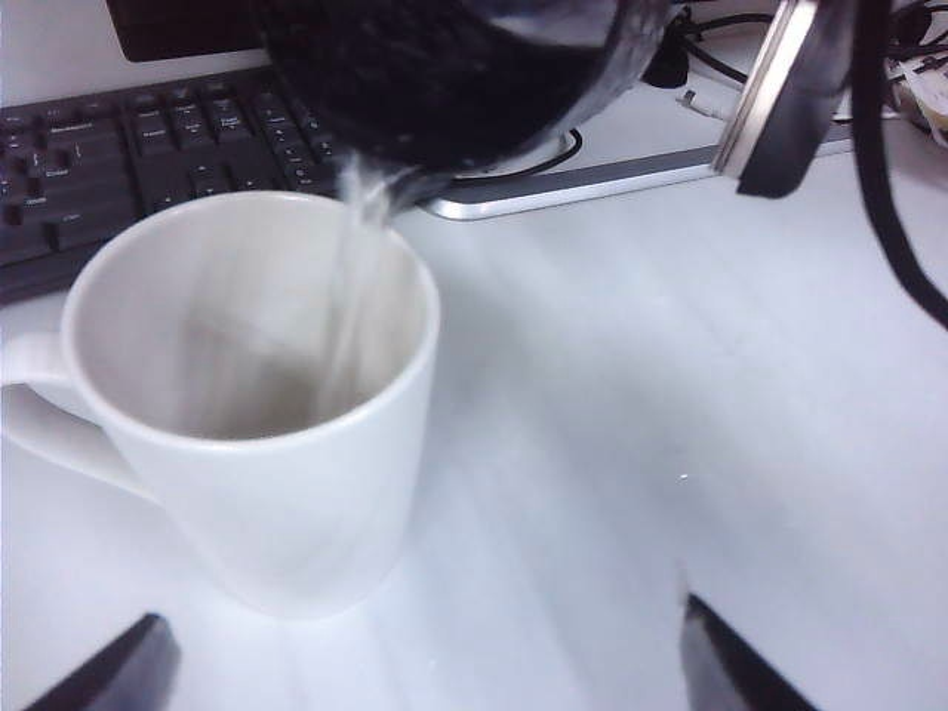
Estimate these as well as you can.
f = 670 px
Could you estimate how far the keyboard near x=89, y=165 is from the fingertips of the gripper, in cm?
Estimated at 31.7 centimeters.

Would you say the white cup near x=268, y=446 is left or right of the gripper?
Hmm, left.

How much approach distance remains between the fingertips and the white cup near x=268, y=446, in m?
Still 0.045 meters.

